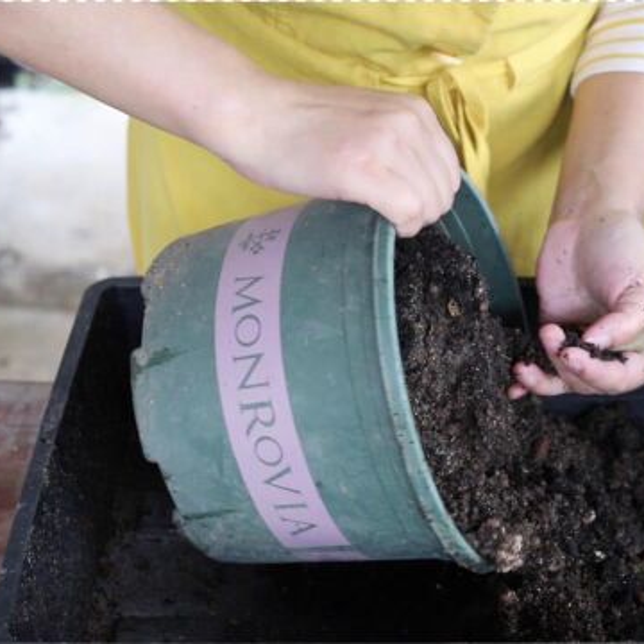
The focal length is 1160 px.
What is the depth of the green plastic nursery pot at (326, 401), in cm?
83.4
